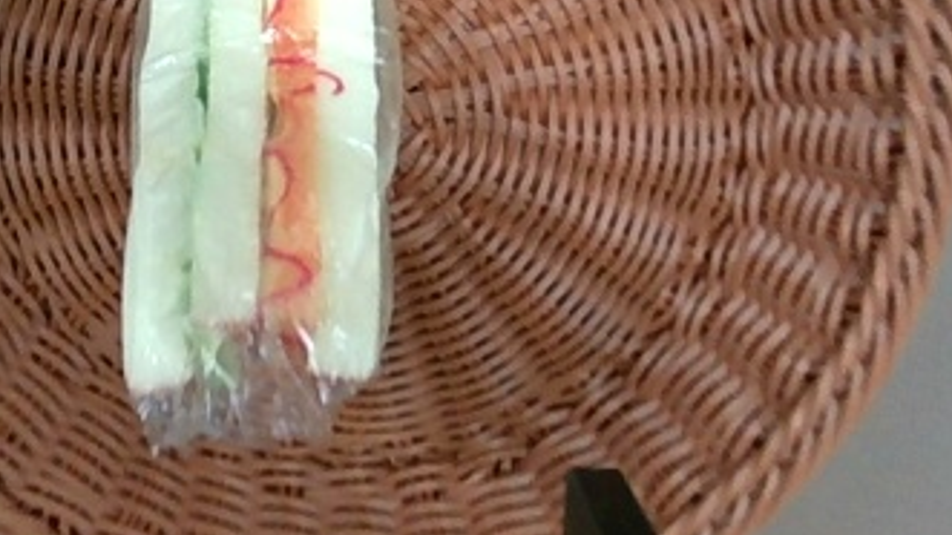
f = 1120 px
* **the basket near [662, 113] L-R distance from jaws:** Right: 10 cm.
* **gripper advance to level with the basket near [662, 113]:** 15 cm.
